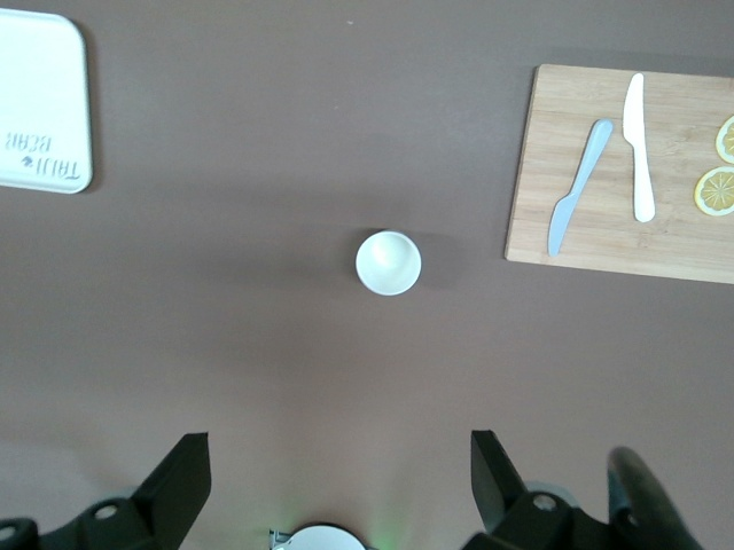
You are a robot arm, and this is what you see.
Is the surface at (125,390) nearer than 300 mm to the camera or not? No
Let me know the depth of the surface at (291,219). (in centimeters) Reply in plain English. In camera coordinates, the surface at (291,219) has a depth of 61 cm.
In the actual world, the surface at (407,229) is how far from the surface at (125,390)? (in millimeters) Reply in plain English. Going straight from the surface at (407,229) to the surface at (125,390) covers 513 mm.
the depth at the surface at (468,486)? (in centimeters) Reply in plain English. Measured from the camera, the surface at (468,486) is 70 cm away.
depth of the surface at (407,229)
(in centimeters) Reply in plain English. The surface at (407,229) is at a depth of 60 cm.
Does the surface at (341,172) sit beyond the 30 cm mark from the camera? Yes
